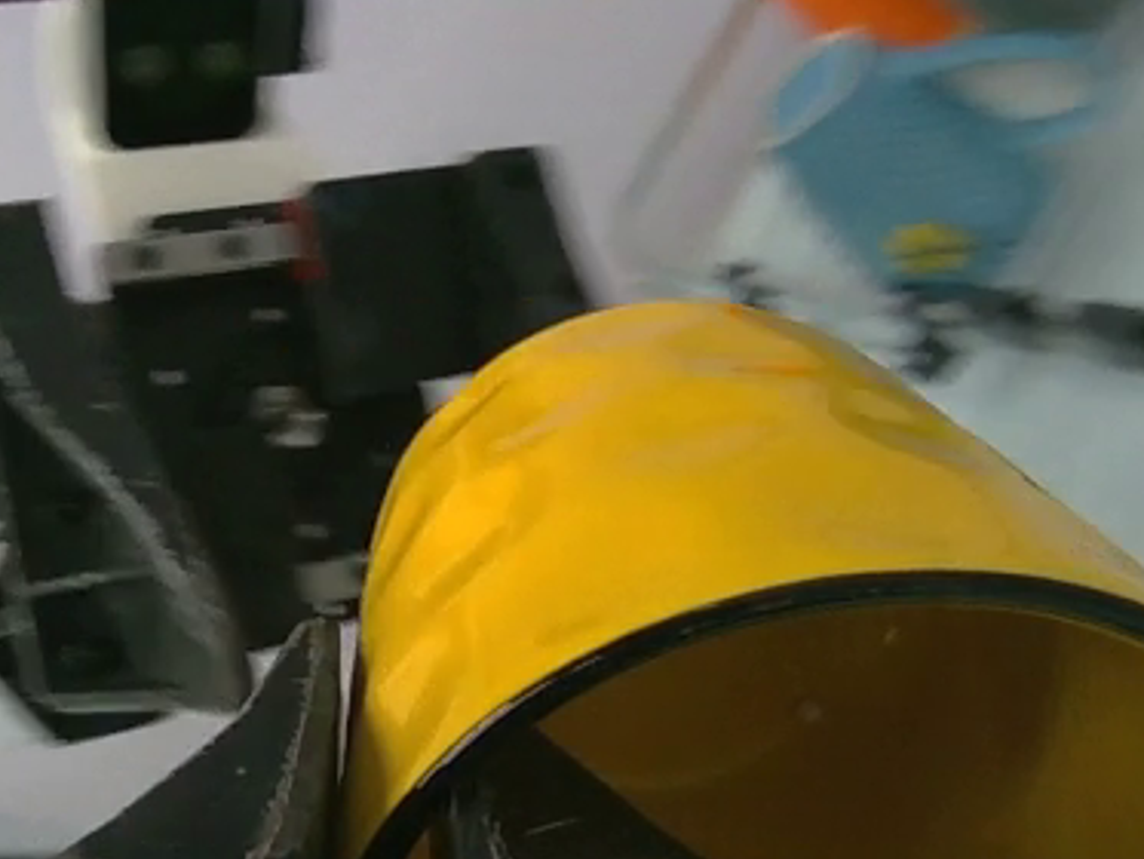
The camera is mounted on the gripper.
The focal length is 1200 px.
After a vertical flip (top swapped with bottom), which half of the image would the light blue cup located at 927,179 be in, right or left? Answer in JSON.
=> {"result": "right"}
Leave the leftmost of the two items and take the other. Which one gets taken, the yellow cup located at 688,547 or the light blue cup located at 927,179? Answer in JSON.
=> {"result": "the light blue cup"}
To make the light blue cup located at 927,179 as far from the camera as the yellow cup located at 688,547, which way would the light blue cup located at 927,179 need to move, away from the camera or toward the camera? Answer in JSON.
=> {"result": "toward the camera"}
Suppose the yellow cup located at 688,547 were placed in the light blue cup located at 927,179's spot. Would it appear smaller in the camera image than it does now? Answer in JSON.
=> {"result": "yes"}
